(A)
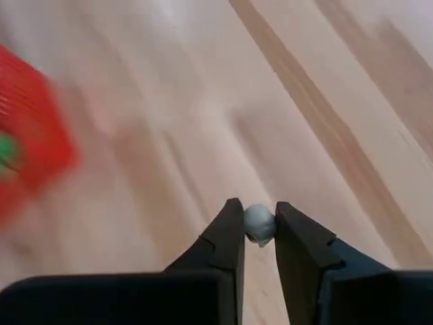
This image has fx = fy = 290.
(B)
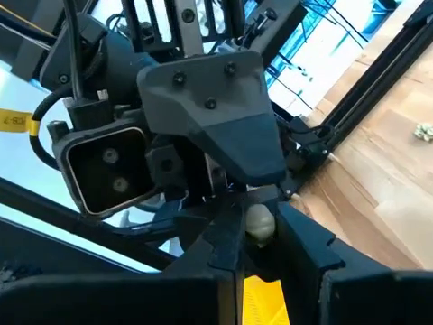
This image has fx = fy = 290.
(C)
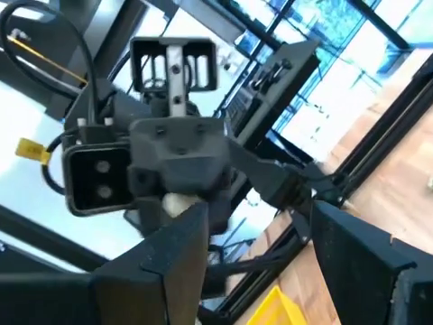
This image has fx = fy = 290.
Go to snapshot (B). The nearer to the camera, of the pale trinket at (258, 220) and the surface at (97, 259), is the pale trinket at (258, 220).
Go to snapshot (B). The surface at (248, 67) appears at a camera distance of 13 centimetres.
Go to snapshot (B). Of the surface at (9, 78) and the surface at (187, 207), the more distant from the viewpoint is the surface at (9, 78).
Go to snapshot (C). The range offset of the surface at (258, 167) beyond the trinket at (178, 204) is 38 centimetres.
